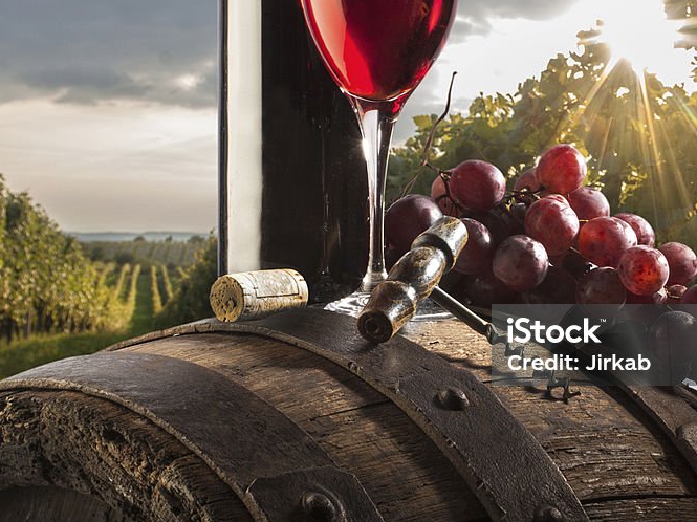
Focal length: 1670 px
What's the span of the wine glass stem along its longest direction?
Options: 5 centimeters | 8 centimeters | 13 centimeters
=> 8 centimeters
